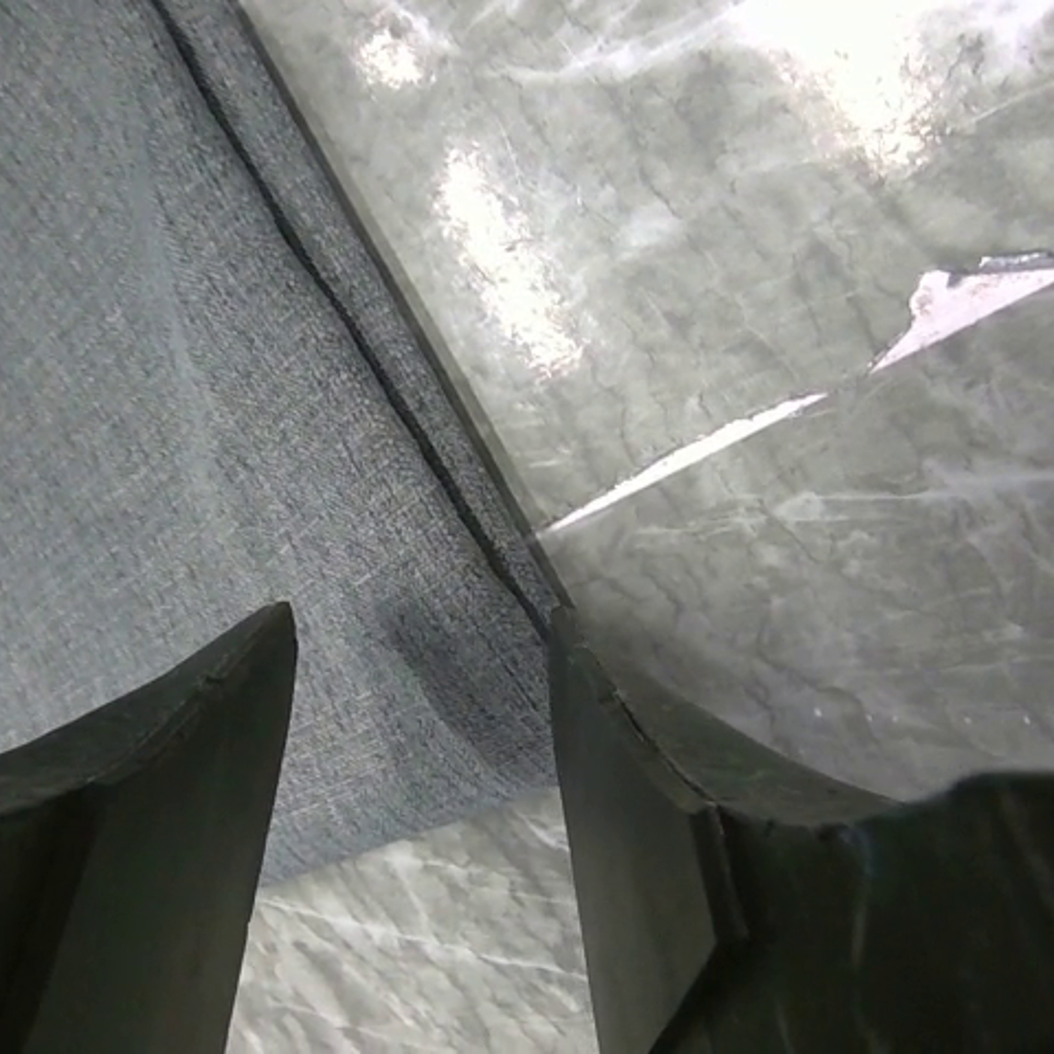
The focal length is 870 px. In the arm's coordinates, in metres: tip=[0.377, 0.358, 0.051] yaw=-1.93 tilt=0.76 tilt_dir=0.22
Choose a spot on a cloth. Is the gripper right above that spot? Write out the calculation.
Cloth: at (82, 378)
Where the gripper would land: (480, 586)
Gap right in the image ≈ -0.114 m
Gap up in the image ≈ 0.035 m
Image right, in the arm's axes = (cos(yaw), sin(yaw)) = (cos(-1.93), sin(-1.93)) = (-0.352, -0.936)
Image up, in the arm's axes = (-sin(yaw), cos(yaw)) = (0.936, -0.352)
Move = gap right × image right + gap up × image up = -0.114 × (-0.352, -0.936) + 0.035 × (0.936, -0.352) = (0.073, 0.094) m
Target = tip + move = (0.377, 0.358) + (0.073, 0.094) = (0.450, 0.452) m
Distance to move = √(0.073² + 0.094²) = 0.119 m
Lined up (within 0.02 m)? 0.119 ≥ 0.02, so no
